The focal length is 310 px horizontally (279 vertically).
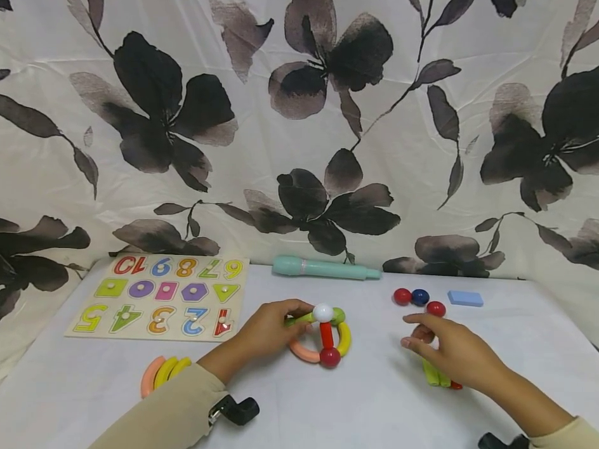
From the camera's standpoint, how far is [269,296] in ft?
2.06

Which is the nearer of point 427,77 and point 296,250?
point 427,77

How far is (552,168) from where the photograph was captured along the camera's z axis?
478 millimetres

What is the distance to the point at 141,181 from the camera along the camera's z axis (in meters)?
0.55

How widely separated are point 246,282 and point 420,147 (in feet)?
1.42

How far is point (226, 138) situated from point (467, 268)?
0.59m

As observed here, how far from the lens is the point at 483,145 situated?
484 mm

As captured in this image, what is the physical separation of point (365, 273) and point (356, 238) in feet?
0.30

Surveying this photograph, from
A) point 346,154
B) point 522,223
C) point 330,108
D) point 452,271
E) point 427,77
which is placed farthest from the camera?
point 452,271

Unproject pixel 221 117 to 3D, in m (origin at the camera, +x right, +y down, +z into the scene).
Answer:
(-0.116, -0.176, 0.452)

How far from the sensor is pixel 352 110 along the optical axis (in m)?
0.44

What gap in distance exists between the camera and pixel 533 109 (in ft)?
1.44

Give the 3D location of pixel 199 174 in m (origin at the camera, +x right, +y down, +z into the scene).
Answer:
(-0.175, -0.098, 0.535)

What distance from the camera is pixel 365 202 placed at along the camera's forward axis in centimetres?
56.7

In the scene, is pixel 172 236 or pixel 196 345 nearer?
pixel 196 345

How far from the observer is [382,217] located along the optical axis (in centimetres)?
59.3

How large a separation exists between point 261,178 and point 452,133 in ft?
0.99

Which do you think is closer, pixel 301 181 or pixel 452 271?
pixel 301 181

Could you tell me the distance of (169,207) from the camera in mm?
608

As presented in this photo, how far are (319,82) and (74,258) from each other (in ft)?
1.98

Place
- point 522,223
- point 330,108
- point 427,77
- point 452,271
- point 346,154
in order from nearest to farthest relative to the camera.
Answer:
point 427,77 → point 330,108 → point 346,154 → point 522,223 → point 452,271

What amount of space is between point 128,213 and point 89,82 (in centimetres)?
25.8

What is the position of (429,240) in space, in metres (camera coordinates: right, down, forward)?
(0.260, 0.036, 0.626)
